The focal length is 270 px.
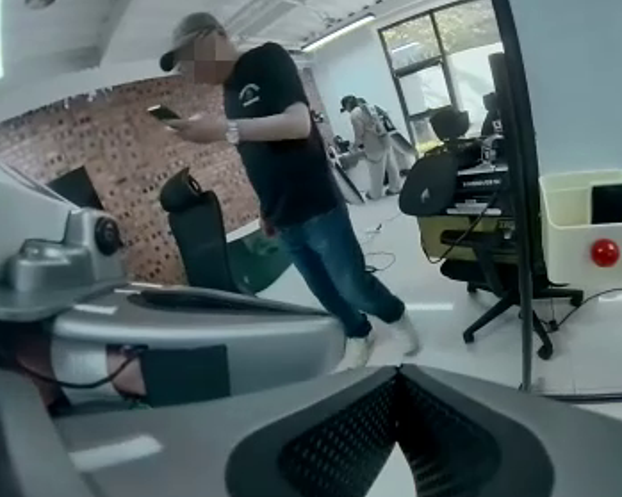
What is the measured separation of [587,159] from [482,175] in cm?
63.6

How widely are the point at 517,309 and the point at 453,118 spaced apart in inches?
38.16

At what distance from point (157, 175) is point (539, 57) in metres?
3.693

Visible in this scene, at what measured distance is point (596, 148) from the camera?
19.1 centimetres

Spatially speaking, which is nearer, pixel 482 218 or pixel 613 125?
pixel 613 125

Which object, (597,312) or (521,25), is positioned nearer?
(521,25)

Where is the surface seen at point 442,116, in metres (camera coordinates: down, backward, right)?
(-0.557, -0.944, 0.519)

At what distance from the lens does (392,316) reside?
114.2cm

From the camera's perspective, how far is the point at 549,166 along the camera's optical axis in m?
0.239

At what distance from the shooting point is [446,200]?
810 millimetres

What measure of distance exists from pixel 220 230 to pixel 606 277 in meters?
1.306

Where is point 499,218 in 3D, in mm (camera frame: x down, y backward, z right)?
(-102, -763, 638)

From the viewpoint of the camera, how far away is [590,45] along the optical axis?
140 mm

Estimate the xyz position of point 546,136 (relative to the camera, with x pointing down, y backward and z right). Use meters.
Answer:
(-0.140, -0.226, 0.276)

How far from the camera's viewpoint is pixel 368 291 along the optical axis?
3.538 feet

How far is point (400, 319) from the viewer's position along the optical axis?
1176 millimetres

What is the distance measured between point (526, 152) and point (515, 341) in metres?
1.062

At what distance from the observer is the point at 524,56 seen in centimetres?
19.8

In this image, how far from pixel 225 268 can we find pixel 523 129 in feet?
4.168

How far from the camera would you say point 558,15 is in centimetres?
14.7
